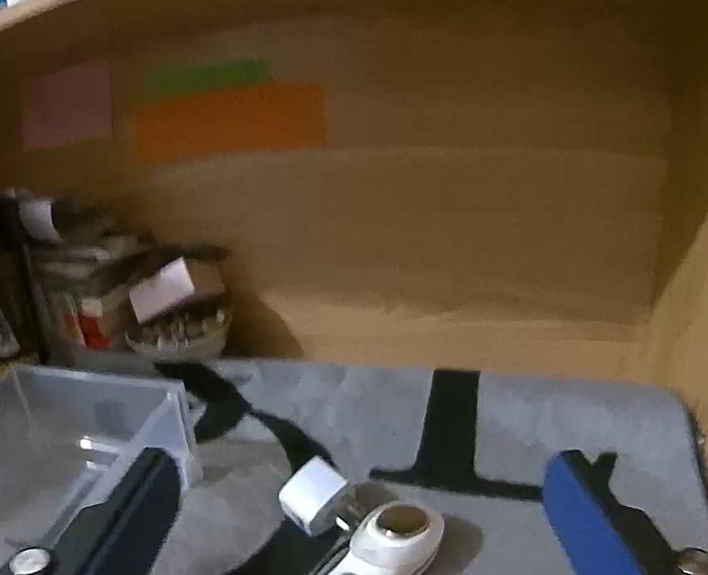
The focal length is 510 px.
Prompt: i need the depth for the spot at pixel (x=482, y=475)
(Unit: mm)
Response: 330 mm

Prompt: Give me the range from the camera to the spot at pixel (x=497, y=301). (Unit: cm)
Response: 47.7 cm

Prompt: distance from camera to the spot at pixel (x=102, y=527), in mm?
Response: 72 mm

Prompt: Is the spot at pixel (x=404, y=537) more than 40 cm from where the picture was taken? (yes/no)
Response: no

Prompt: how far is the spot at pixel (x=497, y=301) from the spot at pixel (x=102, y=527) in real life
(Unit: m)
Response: 0.444 m

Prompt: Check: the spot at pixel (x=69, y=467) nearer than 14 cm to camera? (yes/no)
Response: no

